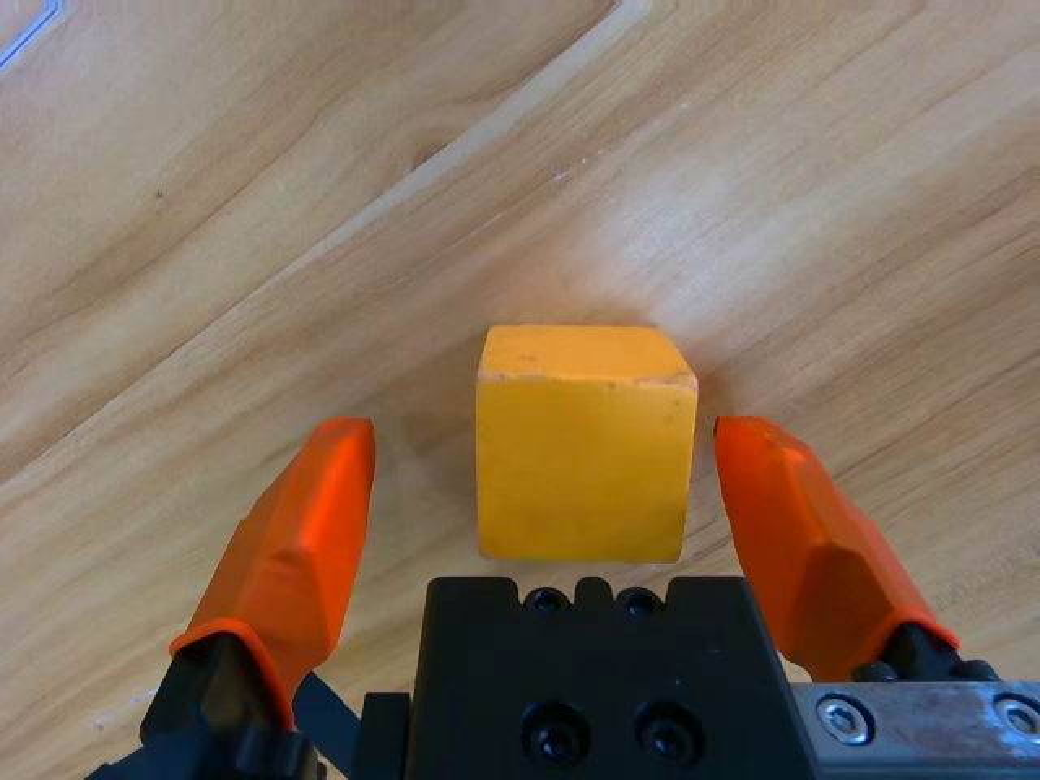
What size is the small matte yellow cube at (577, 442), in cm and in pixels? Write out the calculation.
True size ≈ 4.0 cm
Opposite edges: (477, 441), (693, 445)
Apparent size = sqrt((693 - 477)^2 + (445 - 441)^2) = 216 px
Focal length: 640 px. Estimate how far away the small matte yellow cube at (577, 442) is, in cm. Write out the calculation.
Distance from the camera = focal length * true size / apparent size = 640 * 4.0 / 216 = 11.9 cm
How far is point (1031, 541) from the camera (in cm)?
16.8
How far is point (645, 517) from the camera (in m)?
0.120
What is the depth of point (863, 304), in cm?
14.7
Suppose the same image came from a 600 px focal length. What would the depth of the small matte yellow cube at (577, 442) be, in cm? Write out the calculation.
Distance from the camera = focal length * true size / apparent size = 600 * 4.0 / 216 = 11.1 cm
